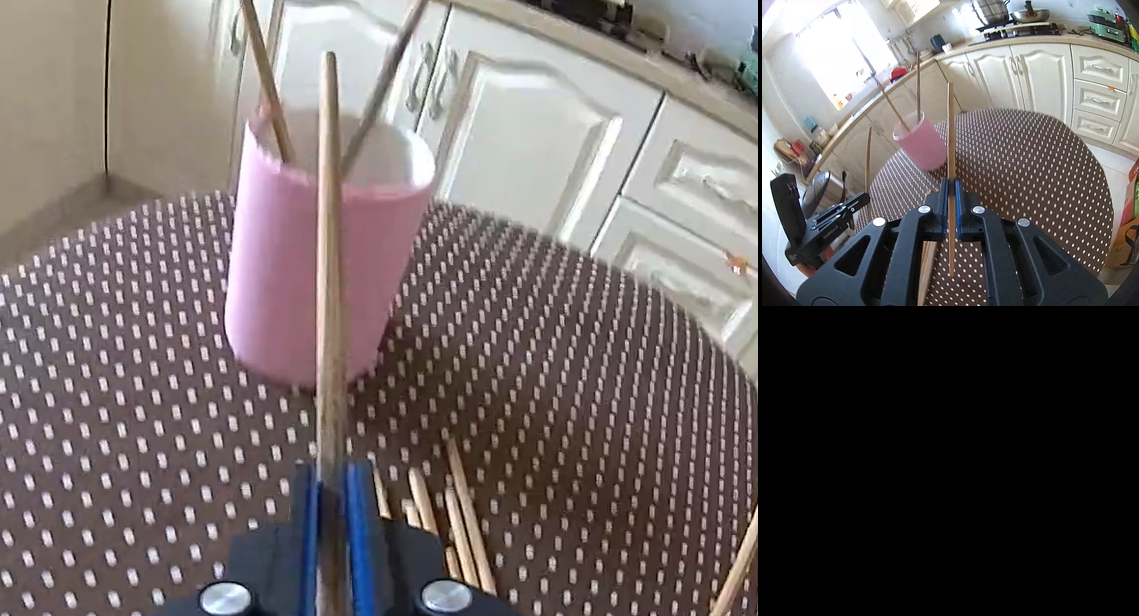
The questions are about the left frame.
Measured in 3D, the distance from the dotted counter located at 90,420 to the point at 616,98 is 0.988 m.
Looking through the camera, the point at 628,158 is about 0.994 m away.
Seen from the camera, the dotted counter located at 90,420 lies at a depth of 0.231 m.
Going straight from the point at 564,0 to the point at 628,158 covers 0.374 m.
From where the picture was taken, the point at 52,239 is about 1.301 m away.
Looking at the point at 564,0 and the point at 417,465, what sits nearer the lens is the point at 417,465.
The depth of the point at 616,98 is 0.944 m.
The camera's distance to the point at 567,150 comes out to 1.031 m.
